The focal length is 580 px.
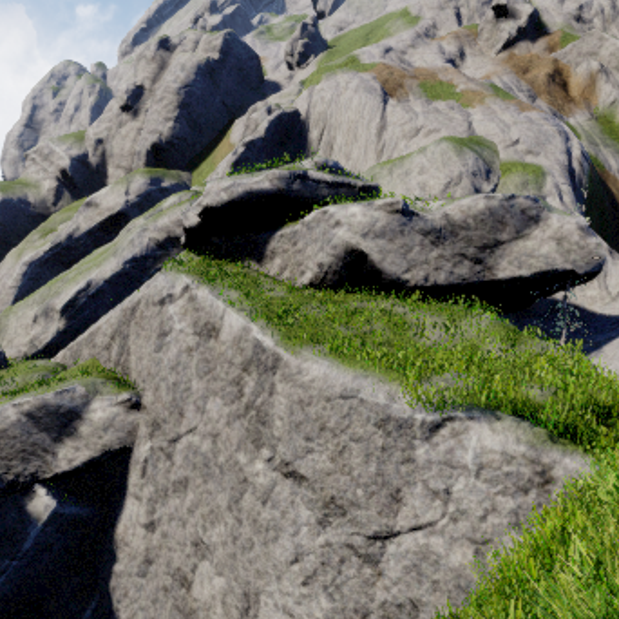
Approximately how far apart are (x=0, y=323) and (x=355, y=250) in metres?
24.7

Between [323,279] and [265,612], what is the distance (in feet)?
44.2

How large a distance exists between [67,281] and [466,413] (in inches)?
1202

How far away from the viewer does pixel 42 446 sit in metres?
25.7

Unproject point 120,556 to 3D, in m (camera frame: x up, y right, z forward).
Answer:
(-11.77, -9.10, 26.81)

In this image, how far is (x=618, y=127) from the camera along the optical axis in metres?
54.5

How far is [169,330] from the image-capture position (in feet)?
80.8

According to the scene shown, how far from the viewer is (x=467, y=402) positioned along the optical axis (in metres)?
15.9

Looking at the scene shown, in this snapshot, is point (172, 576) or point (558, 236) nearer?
point (172, 576)

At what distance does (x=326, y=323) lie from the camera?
22696 millimetres

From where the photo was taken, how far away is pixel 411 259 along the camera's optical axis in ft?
85.0

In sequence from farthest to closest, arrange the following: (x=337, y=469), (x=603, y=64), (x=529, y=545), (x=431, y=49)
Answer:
(x=431, y=49) > (x=603, y=64) > (x=337, y=469) > (x=529, y=545)

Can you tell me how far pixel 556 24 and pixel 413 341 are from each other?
5848 cm

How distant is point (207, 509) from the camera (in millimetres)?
22032

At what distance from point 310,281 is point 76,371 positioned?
507 inches

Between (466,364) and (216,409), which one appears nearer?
(466,364)

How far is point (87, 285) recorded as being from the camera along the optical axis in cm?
3714

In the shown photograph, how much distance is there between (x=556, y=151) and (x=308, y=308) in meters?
29.3

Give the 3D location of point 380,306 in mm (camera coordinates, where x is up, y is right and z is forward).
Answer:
(118, 2809, 24552)

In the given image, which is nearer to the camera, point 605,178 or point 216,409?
point 216,409

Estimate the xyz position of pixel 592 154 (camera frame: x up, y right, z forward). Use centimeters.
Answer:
(1271, 2278, 5060)

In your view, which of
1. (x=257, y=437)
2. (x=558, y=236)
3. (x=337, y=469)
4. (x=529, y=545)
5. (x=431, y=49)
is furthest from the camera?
(x=431, y=49)

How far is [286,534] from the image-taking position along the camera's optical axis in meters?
18.4
